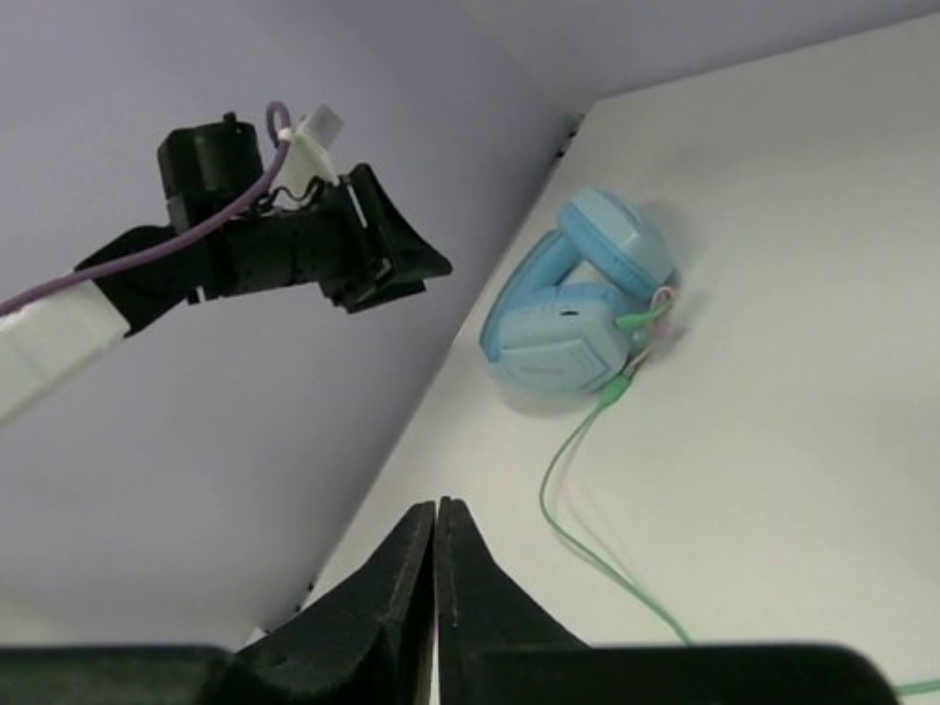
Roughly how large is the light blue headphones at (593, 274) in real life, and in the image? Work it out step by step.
Actual size ~ 16.6 cm
Edges: (530, 389), (632, 205)
Size in pixels = sqrt((632 - 530)**2 + (389 - 205)**2) = 210 px
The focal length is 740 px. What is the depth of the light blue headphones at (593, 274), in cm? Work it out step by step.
Depth = focal length * actual size / size in pixels = 740 * 16.6 / 210 = 58.5 cm
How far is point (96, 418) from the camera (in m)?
0.745
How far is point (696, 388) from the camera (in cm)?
52.5
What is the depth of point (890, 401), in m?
0.409
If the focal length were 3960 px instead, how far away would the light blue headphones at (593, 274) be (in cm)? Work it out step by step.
Depth = focal length * actual size / size in pixels = 3960 * 16.6 / 210 = 313.0 cm
